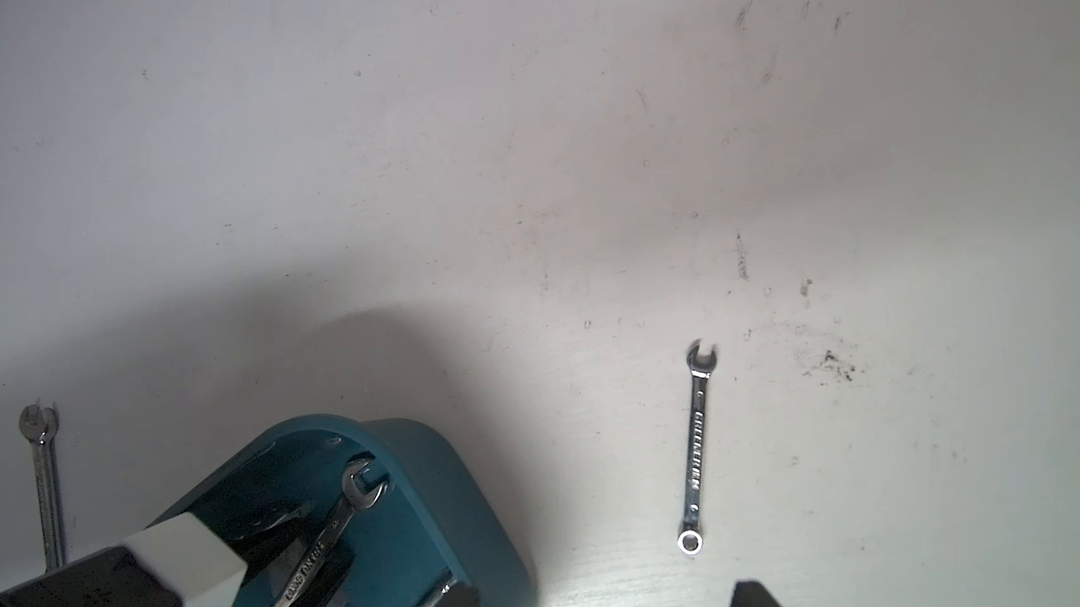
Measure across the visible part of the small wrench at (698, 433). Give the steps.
True span: about 9.7 cm
Edge pixels: (692, 555), (702, 355)
Span in the image = sqrt((702 - 692)^2 + (555 - 355)^2) = 200 px
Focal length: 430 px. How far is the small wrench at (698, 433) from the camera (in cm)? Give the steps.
Depth = focal length * true span / span in the image = 430 * 9.7 / 200 = 20.9 cm
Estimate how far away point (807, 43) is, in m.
0.209
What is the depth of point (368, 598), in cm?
24.9
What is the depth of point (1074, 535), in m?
0.196
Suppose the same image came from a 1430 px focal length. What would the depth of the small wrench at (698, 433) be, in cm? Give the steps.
Depth = focal length * true span / span in the image = 1430 * 9.7 / 200 = 69.4 cm
